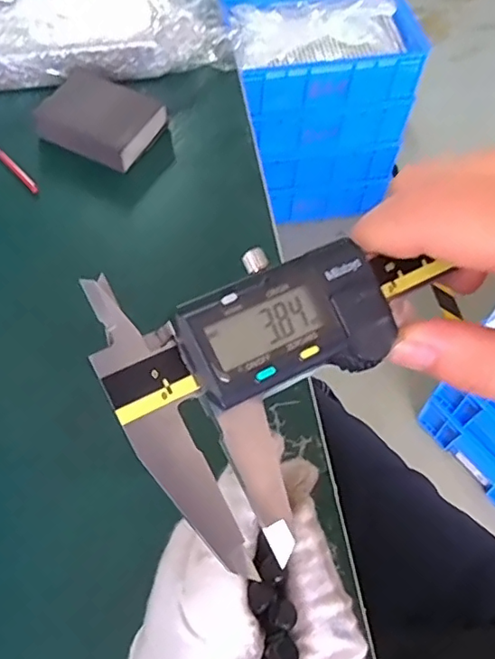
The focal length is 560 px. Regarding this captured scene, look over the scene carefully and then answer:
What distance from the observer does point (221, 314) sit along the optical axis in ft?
0.47

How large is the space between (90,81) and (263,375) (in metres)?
0.43

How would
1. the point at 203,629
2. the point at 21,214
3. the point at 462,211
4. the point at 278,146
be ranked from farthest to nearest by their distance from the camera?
the point at 278,146
the point at 21,214
the point at 462,211
the point at 203,629

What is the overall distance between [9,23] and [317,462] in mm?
491

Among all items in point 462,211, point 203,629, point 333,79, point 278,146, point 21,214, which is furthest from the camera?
point 278,146

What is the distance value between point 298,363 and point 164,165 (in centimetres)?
39.3

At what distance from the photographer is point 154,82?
1.827ft

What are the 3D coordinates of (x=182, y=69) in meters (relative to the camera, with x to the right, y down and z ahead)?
(-0.063, -0.238, 0.561)

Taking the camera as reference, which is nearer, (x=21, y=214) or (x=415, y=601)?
(x=415, y=601)

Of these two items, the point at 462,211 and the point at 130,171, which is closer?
the point at 462,211

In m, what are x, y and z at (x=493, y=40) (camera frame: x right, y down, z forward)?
(0.733, -0.854, 1.890)

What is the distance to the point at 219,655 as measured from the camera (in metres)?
0.14

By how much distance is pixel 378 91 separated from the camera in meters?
1.22

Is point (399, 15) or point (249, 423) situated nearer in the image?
point (249, 423)

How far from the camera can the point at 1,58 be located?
1.730 ft

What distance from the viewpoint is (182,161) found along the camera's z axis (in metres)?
0.51

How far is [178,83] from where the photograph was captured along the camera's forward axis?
1.846 feet

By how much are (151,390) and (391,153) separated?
1334 millimetres

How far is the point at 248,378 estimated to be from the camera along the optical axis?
0.14 meters

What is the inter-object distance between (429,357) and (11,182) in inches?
17.17

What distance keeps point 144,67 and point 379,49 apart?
0.84 m

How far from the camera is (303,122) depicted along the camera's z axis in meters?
1.26

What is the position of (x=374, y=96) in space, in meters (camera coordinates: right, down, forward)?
(0.250, -0.460, 1.229)
